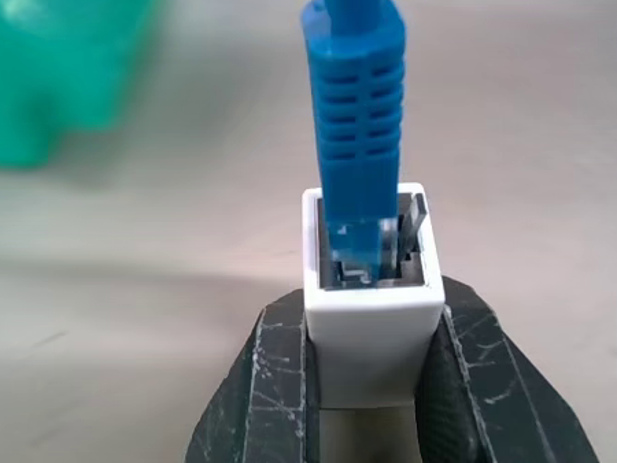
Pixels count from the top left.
<question>Depth order question: does the white coupler seen at (373, 313) come after pixel (28, 376) going away from the camera?</question>
<answer>No.</answer>
<question>What's the distance from my viewpoint to pixel (71, 385)? Reply in plain English.</question>
<answer>Roughly 9.9 centimeters from the viewpoint.</answer>
<question>Let me check the distance from the white coupler seen at (373, 313) to pixel (433, 317). Reply in plain English.</question>
<answer>Roughly 0.8 centimeters in a straight line.</answer>
<question>the depth at pixel (433, 317)? Reply in plain English.</question>
<answer>Roughly 7.3 centimeters from the viewpoint.</answer>
<question>Of the two, pixel (110, 359) and pixel (358, 203), which one is farther back? Reply in plain English.</question>
<answer>pixel (110, 359)</answer>
